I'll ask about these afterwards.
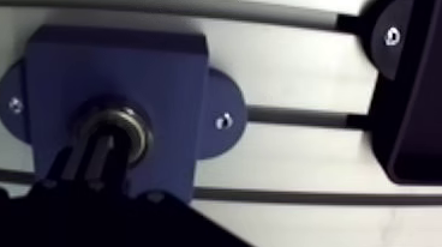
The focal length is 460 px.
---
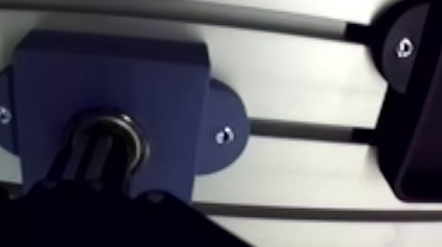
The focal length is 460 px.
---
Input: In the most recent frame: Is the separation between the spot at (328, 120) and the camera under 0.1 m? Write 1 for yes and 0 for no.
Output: 0
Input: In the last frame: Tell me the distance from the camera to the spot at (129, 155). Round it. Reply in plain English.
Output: The camera's distance to the spot at (129, 155) comes out to 0.18 m.
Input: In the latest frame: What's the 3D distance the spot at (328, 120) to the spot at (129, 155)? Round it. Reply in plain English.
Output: Taking depth into account, the spot at (328, 120) and the spot at (129, 155) are 0.09 m apart.
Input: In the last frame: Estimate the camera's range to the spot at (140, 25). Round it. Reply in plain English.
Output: The distance from the camera to the spot at (140, 25) is 0.18 m.
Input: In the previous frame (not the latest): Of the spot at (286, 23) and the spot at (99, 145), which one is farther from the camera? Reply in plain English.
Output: Between the spot at (99, 145) and the spot at (286, 23), the object deeper in the scene is the spot at (286, 23).
